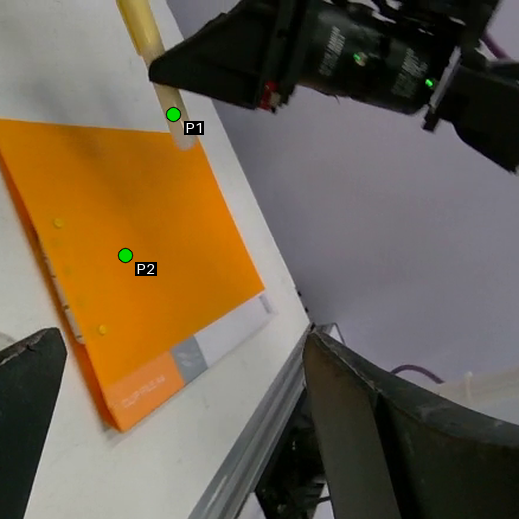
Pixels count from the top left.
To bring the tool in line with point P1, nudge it left.
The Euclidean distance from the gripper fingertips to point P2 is 27 centimeters.
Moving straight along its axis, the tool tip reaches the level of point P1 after 23 centimeters.
